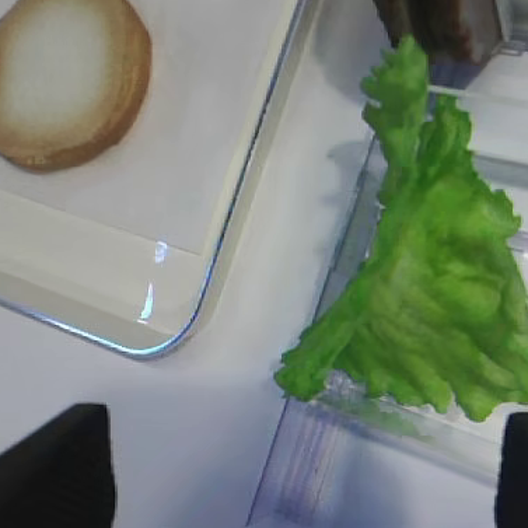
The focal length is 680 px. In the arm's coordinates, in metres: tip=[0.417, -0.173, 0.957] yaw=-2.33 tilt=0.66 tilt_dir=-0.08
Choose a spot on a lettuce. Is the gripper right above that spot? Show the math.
Lettuce: at (434, 327)
Spot straight below the gripper: (468, 416)
Error right in the picture ~ -0.004 m
Error up in the picture ~ 0.028 m
Picture right, in the arm's axes = (cos(yaw), sin(yaw)) = (cos(-2.33), sin(-2.33)) = (-0.688, -0.725)
Picture up, in the arm's axes = (-sin(yaw), cos(yaw)) = (0.725, -0.688)
Move = error right * picture right + error up * picture up = -0.004 * (-0.688, -0.725) + 0.028 * (0.725, -0.688) = (0.023, -0.016) m
Goal = tip + move = (0.417, -0.173) + (0.023, -0.016) = (0.440, -0.189) m
Distance to move = sqrt(0.023**2 + (-0.016)**2) = 0.028 m
Lined up (within 0.02 m)? 0.028 >= 0.02, so no
